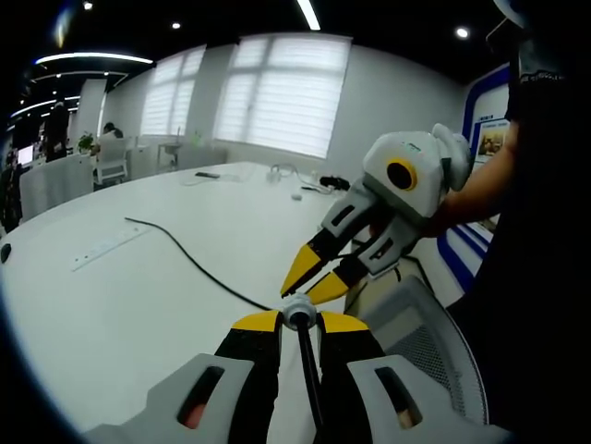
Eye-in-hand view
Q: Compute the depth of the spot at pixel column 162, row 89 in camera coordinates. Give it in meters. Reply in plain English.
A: Along the camera's viewing axis, the spot at pixel column 162, row 89 is 2.71 meters out.
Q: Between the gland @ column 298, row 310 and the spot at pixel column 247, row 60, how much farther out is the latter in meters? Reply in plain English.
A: The extra depth of the spot at pixel column 247, row 60 over the gland @ column 298, row 310 is 2.03 meters.
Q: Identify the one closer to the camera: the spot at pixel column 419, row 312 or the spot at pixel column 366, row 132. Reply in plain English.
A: For the spot at pixel column 419, row 312 versus the spot at pixel column 366, row 132, closer to the camera is the spot at pixel column 419, row 312.
